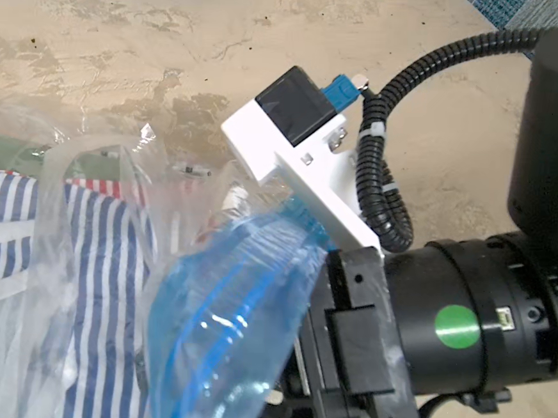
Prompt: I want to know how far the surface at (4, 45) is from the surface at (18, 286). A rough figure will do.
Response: Straight-line distance, the surface at (4, 45) to the surface at (18, 286): 0.26 m.

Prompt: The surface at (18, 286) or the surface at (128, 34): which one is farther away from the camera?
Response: Ranking the surface at (18, 286) and the surface at (128, 34) by depth, the farther comes out as the surface at (128, 34).

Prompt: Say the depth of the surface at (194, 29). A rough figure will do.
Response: From the viewpoint of this photo, the surface at (194, 29) is 0.47 m away.

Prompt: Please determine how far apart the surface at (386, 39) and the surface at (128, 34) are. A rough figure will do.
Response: The surface at (386, 39) and the surface at (128, 34) are 0.33 m apart.

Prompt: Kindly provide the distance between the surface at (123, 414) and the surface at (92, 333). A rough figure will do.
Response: From the surface at (123, 414) to the surface at (92, 333) it is 0.04 m.

